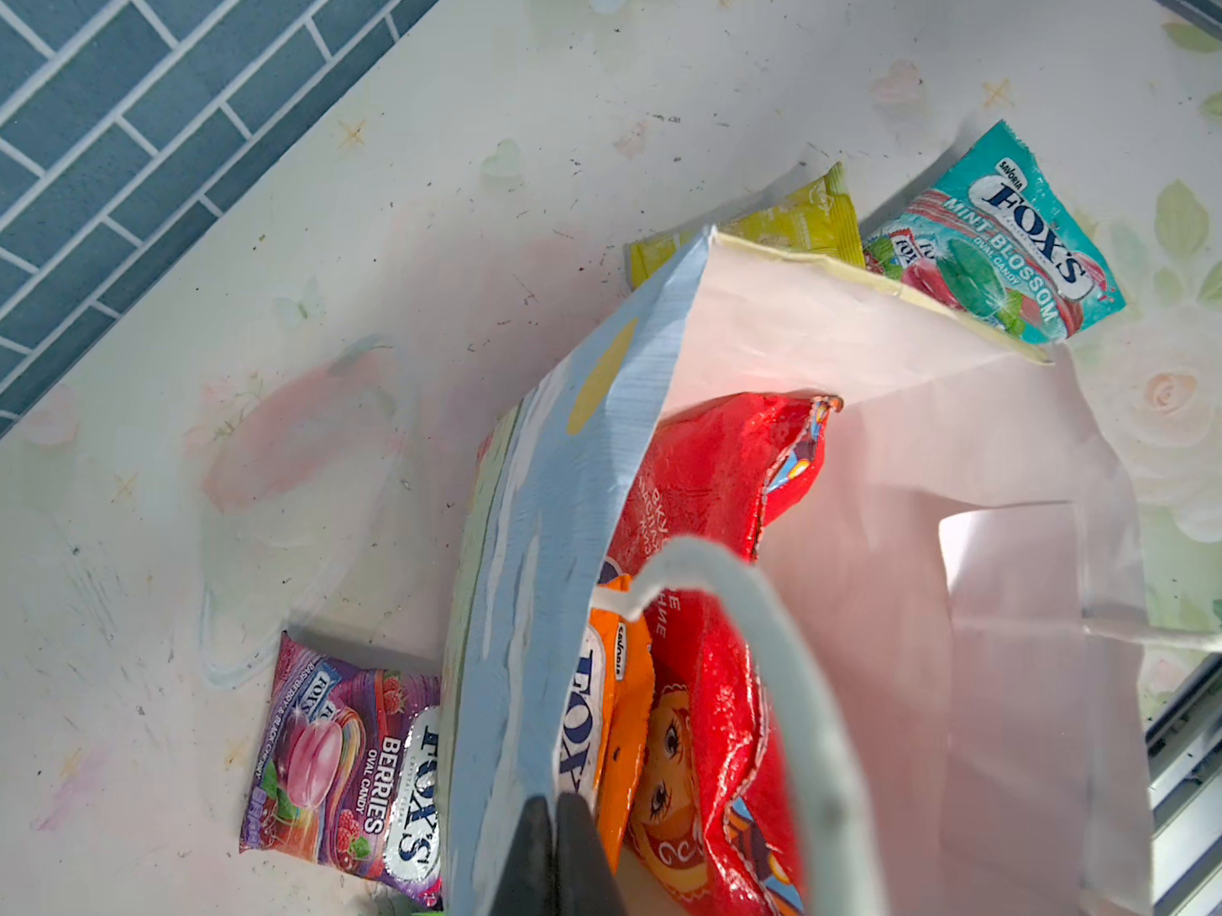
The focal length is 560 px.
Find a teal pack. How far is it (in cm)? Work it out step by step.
Pixel: (984, 242)
Edge pixels: (932, 188), (1063, 338)
Size in the image = √((1063 - 932)² + (338 - 188)²) = 199 px
True size ≈ 12.2 cm
Depth = focal length · true size / size in the image = 560 · 12.2 / 199 = 34.3 cm
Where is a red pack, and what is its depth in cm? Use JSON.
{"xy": [732, 462], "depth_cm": 18.2}
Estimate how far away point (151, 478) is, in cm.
45.5
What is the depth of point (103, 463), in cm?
46.4
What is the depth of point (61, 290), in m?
0.461
